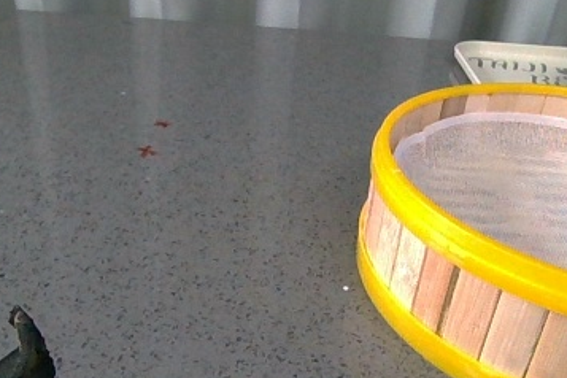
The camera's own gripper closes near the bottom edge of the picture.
Q: Right or left: which way to slide the gripper toward the yellow-rimmed steamer basket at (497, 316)?
A: right
Q: How far in front of the end effector tip, along its axis, is the yellow-rimmed steamer basket in m?
A: 0.112
